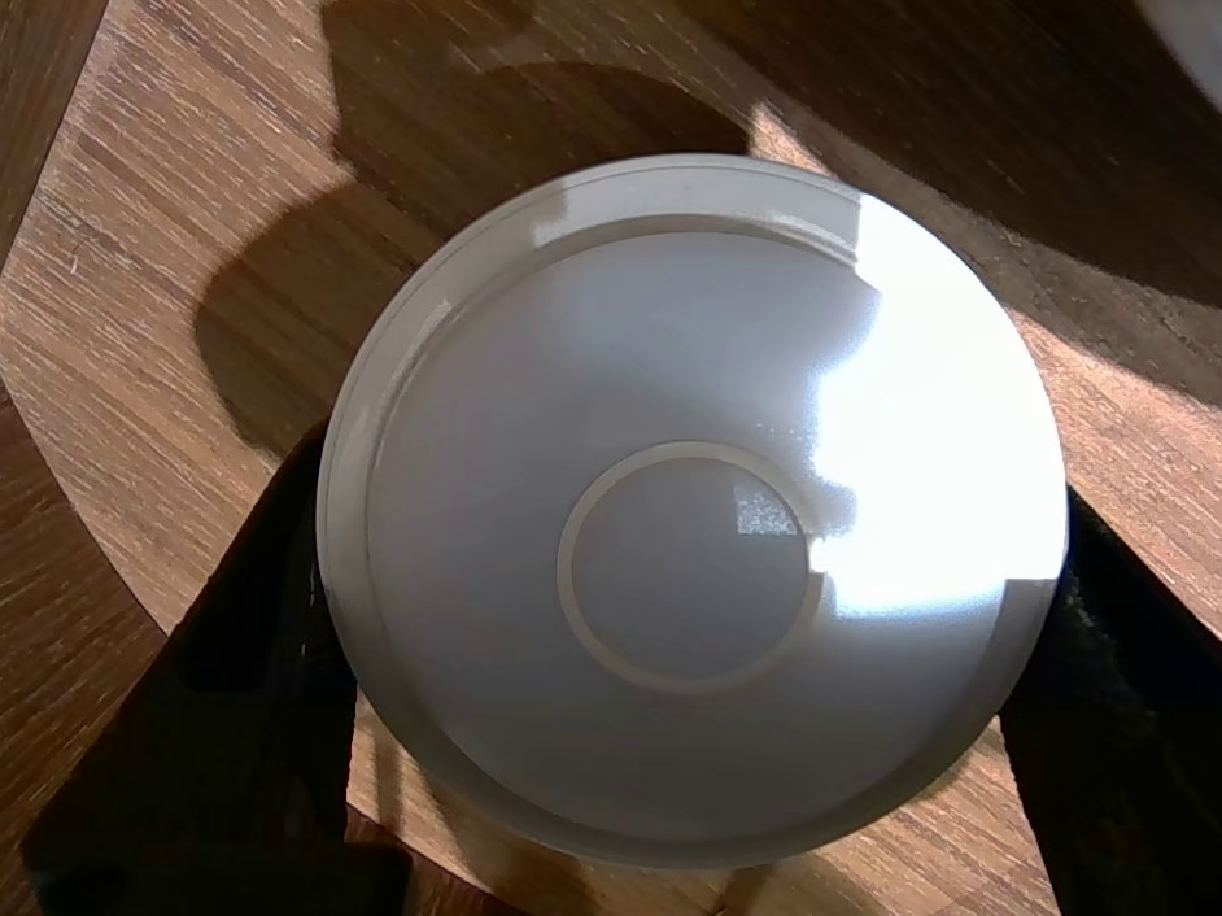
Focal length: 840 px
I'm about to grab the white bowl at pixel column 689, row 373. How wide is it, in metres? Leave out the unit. 0.068
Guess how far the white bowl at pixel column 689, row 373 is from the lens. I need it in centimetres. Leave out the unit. 7.2
